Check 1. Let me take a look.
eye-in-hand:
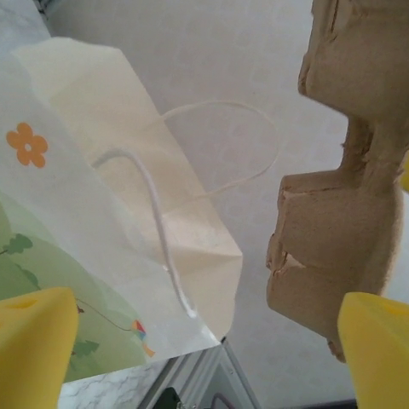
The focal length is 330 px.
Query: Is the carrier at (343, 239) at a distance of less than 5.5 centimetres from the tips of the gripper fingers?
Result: No
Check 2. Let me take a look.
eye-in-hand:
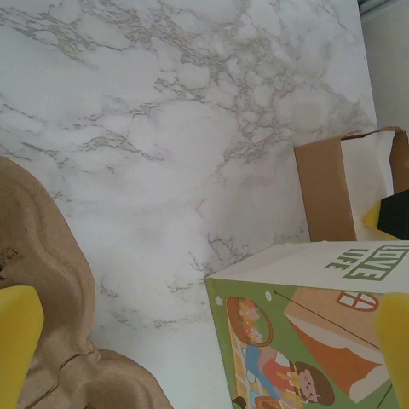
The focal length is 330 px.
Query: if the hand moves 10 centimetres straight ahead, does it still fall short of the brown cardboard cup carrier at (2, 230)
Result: No
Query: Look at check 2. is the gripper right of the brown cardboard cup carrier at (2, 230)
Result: Yes
